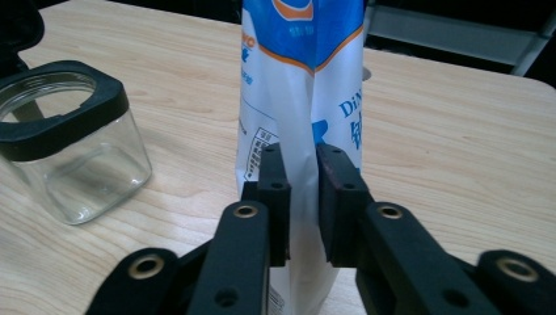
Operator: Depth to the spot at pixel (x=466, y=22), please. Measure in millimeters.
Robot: 1289 mm.
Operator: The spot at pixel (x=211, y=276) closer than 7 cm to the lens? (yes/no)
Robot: Yes.
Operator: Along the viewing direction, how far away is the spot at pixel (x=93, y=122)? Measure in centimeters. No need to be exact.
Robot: 17 cm.
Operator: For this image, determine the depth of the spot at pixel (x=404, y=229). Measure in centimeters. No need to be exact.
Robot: 6 cm.
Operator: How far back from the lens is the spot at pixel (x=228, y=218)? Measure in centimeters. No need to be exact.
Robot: 7 cm.
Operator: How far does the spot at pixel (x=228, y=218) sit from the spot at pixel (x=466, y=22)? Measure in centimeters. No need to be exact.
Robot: 163 cm.
